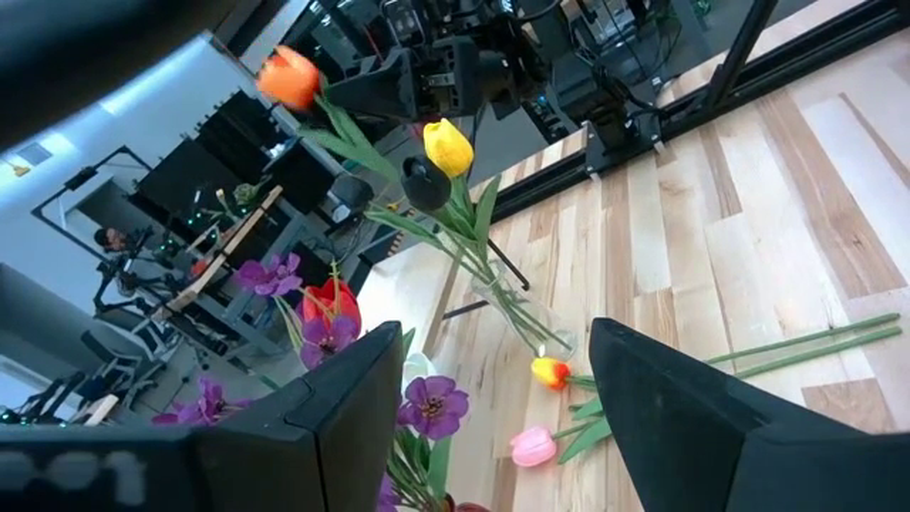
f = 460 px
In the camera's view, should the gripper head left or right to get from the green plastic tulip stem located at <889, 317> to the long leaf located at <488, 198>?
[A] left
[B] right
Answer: [A]
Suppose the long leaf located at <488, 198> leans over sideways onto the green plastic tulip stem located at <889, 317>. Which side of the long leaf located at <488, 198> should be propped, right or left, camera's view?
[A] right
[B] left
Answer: [A]
